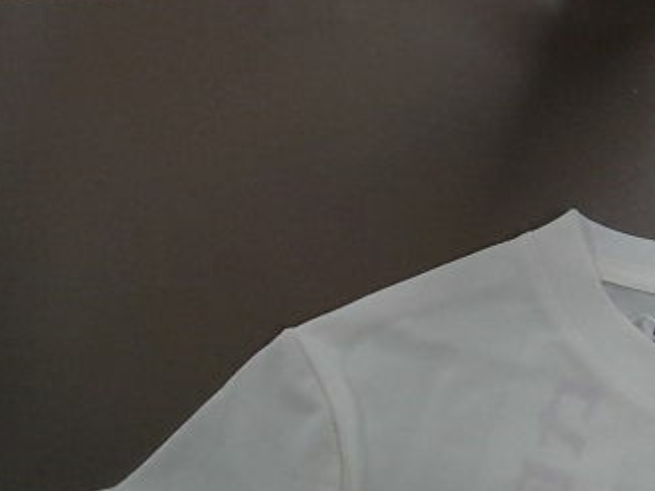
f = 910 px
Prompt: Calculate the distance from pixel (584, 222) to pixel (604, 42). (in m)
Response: 0.10m

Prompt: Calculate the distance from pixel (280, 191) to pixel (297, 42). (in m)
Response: 0.09m

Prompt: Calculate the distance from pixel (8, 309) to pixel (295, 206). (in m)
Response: 0.13m

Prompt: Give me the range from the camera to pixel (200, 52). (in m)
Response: 0.46m

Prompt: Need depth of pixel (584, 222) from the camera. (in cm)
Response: 40cm

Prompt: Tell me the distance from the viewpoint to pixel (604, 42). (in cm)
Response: 44cm

